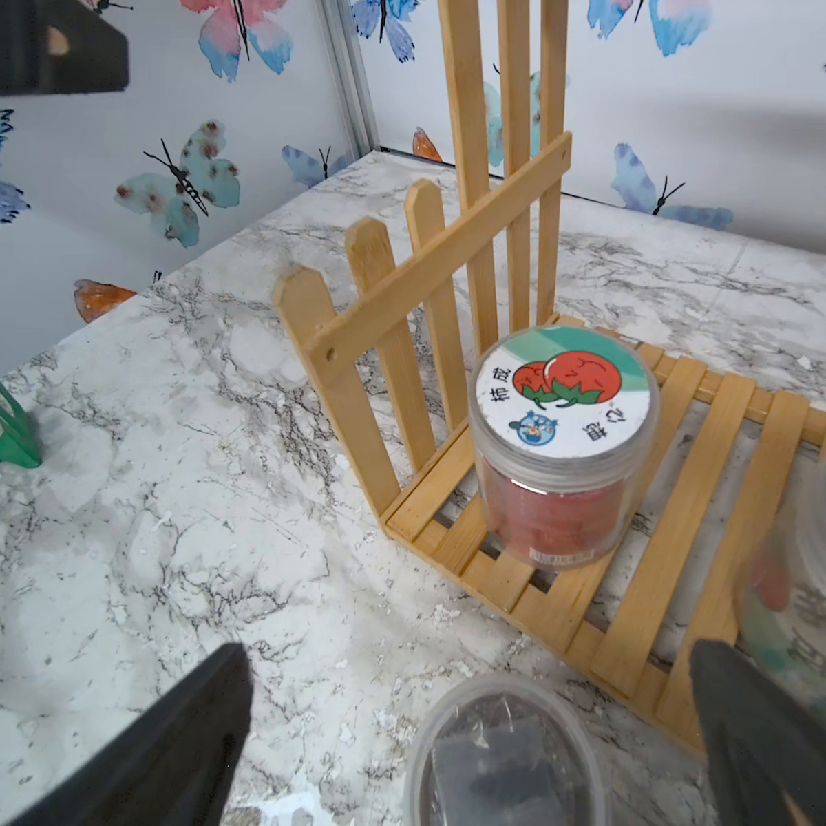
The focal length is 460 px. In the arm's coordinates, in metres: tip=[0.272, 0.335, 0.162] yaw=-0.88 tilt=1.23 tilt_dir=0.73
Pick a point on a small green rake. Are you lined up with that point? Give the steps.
Small green rake: pixel (13, 449)
Spot straight below the gripper: (489, 761)
Error right in the picture ≈ -0.352 m
Error up in the picture ≈ 0.186 m
Picture right, in the arm's axes = (cos(yaw), sin(yaw)) = (cos(-0.88), sin(-0.88)) = (0.637, -0.771)
Picture up, in the arm's axes = (-sin(yaw), cos(yaw)) = (0.771, 0.637)
Move = error right × picture right + error up × picture up = -0.352 × (0.637, -0.771) + 0.186 × (0.771, 0.637) = (-0.081, 0.390) m
New position = tip + move = (0.272, 0.335) + (-0.081, 0.390) = (0.191, 0.725) m
Distance to move = √((-0.081)² + 0.390²) = 0.398 m
Lined up (within 0.02 m)? 0.398 ≥ 0.02, so no
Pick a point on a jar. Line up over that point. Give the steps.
Jar: pixel (564, 391)
Spot straight below the gripper: (489, 761)
Error right in the picture ≈ 0.040 m
Error up in the picture ≈ 0.117 m
Picture right, in the arm's axes = (cos(yaw), sin(yaw)) = (cos(-0.88), sin(-0.88)) = (0.637, -0.771)
Picture up, in the arm's axes = (-sin(yaw), cos(yaw)) = (0.771, 0.637)
Move = error right × picture right + error up × picture up = 0.040 × (0.637, -0.771) + 0.117 × (0.771, 0.637) = (0.116, 0.044) m
New position = tip + move = (0.272, 0.335) + (0.116, 0.044) = (0.388, 0.379) m
Distance to move = √(0.116² + 0.044²) = 0.124 m
Lined up to begin with (within 0.02 m)? 0.124 ≥ 0.02, so no
